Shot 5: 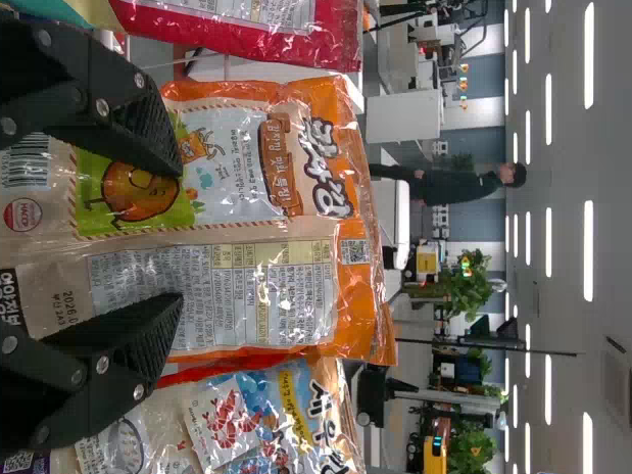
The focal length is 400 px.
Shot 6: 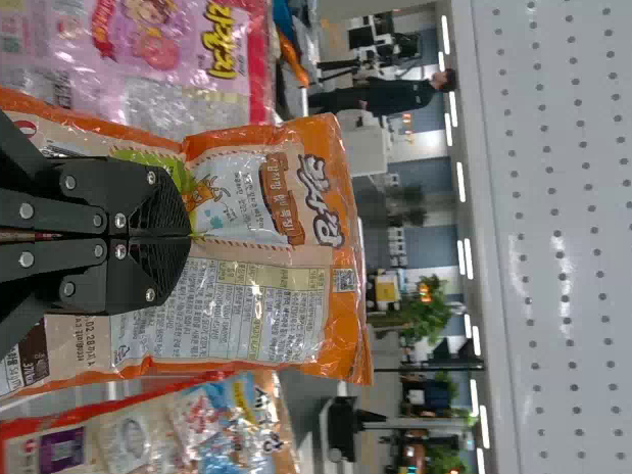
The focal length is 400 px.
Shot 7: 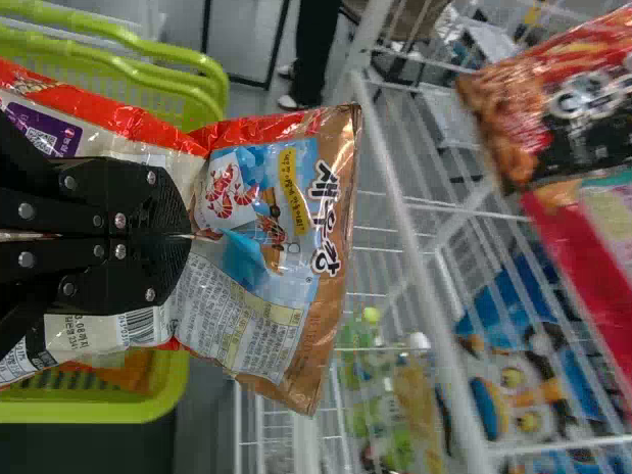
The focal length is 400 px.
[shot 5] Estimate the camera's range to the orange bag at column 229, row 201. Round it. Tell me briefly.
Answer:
Close to 0.17m.
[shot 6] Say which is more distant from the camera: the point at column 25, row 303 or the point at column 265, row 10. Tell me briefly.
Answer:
It would be the point at column 265, row 10.
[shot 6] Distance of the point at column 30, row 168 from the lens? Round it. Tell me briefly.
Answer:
Maybe 0.10m.
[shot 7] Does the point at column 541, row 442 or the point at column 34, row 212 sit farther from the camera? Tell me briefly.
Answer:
The point at column 541, row 442 is the farther one.
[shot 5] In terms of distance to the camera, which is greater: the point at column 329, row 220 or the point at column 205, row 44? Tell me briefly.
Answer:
Farther: the point at column 205, row 44
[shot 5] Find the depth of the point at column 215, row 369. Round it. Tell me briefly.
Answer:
0.21m or so.
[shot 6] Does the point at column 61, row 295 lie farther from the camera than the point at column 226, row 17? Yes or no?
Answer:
No.
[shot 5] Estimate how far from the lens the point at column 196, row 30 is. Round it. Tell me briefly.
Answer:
Roughly 0.21m.
